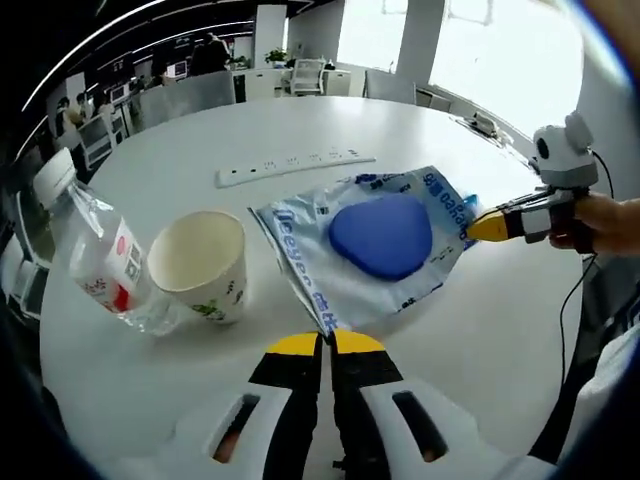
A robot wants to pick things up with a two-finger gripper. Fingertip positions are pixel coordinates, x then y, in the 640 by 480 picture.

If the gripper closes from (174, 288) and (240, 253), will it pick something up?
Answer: No

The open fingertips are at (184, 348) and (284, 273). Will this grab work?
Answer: No

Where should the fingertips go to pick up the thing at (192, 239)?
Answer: [[161, 302], [253, 240]]

